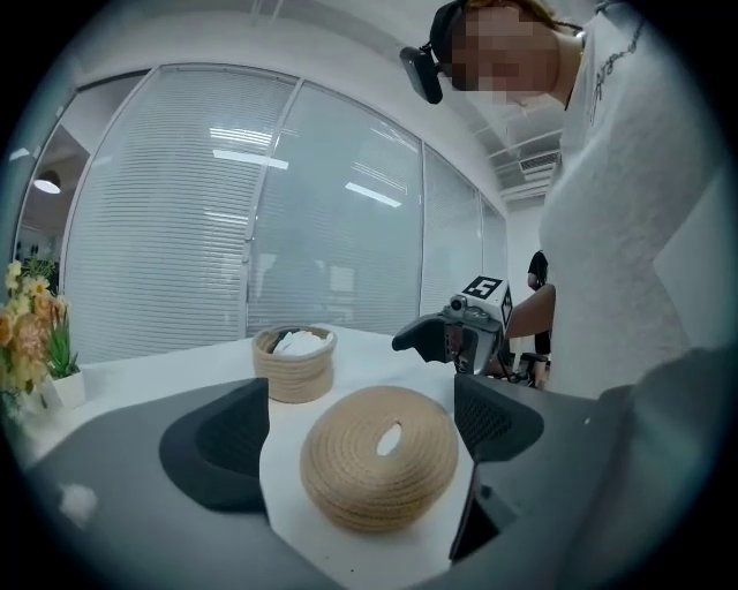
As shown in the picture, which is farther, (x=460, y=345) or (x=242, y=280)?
(x=242, y=280)

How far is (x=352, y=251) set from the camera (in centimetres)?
94.8

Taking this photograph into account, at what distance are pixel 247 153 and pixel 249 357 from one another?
3.085 ft

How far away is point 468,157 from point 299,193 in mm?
2278

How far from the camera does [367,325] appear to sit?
1.023 m

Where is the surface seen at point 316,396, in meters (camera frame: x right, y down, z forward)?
(-0.086, 0.166, 0.249)

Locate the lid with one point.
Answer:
[381,484]

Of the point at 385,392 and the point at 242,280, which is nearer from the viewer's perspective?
the point at 385,392

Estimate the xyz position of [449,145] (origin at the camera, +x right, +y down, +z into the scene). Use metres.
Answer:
(0.874, -1.649, 1.479)

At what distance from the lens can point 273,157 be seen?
0.679 meters

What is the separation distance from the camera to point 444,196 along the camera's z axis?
55.68 inches

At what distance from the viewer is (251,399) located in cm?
6.4

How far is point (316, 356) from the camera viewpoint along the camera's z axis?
24.2 centimetres

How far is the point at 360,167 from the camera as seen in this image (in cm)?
94.2

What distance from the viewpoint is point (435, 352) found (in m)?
0.301

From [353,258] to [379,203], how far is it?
0.420m

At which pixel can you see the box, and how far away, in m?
(294, 382), 0.220 m

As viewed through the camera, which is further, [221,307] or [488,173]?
[488,173]

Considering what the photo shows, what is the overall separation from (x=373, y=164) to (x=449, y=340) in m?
1.182
